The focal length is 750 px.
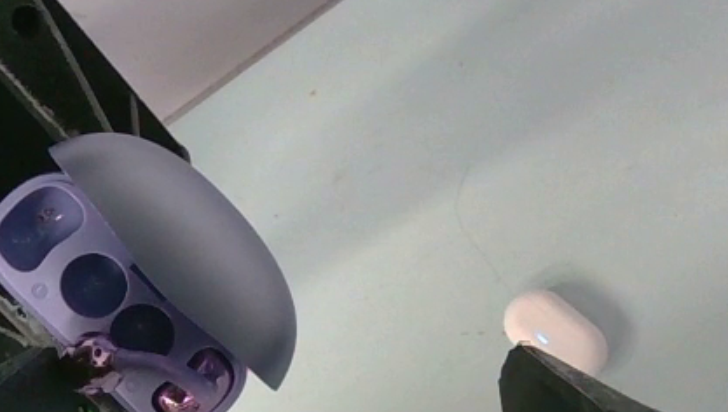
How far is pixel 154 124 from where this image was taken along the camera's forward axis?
0.222 metres

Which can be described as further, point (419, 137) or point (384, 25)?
point (384, 25)

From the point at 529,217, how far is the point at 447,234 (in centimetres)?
5.7

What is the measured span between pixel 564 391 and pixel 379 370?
406mm

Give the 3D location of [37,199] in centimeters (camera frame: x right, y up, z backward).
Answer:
(-6.5, 0.1, -14.5)

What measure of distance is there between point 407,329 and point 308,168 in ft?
0.577

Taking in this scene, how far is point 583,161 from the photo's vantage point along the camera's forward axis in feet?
1.725

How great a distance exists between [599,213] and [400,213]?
0.141 metres

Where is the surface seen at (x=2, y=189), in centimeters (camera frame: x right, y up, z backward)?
(-8.4, 0.4, -16.7)

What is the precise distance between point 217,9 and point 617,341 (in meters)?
0.486

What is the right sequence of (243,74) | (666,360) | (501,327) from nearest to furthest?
(666,360), (501,327), (243,74)

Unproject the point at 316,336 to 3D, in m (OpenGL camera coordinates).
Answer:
(-0.036, -0.096, -0.548)

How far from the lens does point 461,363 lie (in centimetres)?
49.3

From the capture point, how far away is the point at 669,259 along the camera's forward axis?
47.2 centimetres

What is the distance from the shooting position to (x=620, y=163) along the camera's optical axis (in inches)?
20.26

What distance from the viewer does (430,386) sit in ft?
1.625

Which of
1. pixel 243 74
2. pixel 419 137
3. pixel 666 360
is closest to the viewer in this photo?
pixel 666 360

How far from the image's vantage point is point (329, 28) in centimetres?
69.4

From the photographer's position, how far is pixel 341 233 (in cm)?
58.4

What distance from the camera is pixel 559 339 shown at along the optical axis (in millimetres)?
451

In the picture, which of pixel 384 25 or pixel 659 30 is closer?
pixel 659 30

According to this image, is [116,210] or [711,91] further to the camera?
[711,91]

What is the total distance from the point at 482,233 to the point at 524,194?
0.038 metres
